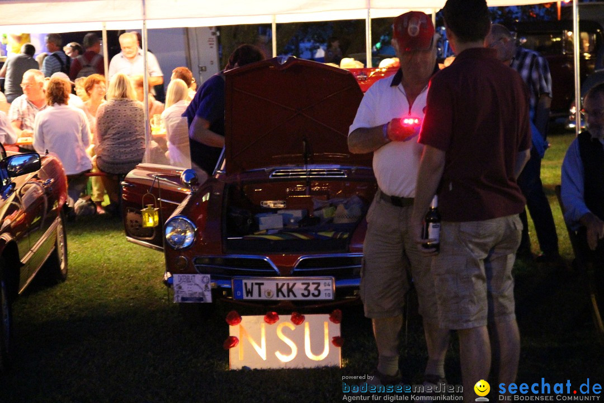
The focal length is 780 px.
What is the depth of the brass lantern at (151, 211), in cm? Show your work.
Edge pixels: (149, 191), (149, 227)
True size: about 28.9 cm
Size in pixels = 227 - 191 = 36 px
Depth = focal length * true size / size in pixels = 780 * 28.9 / 36 = 626.2 cm
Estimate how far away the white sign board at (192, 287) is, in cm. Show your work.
Edge pixels: (173, 288), (211, 288)
True size: about 23.0 cm
Size in pixels = 211 - 173 = 38 px
Depth = focal length * true size / size in pixels = 780 * 23.0 / 38 = 472.1 cm
